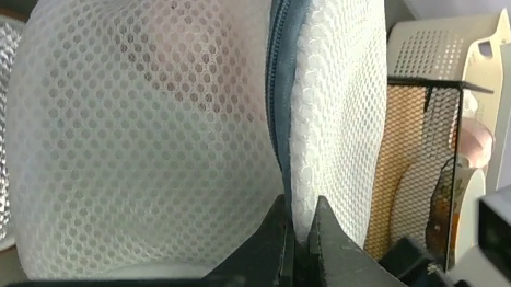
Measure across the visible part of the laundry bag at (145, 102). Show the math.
Actual span ≈ 13.9 cm
Edges: (7, 106), (384, 97)
Apparent span = √((384 - 7)² + (106 - 97)²) = 377 px
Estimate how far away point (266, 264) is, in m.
0.09
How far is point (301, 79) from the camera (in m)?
0.11
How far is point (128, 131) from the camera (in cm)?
13.2
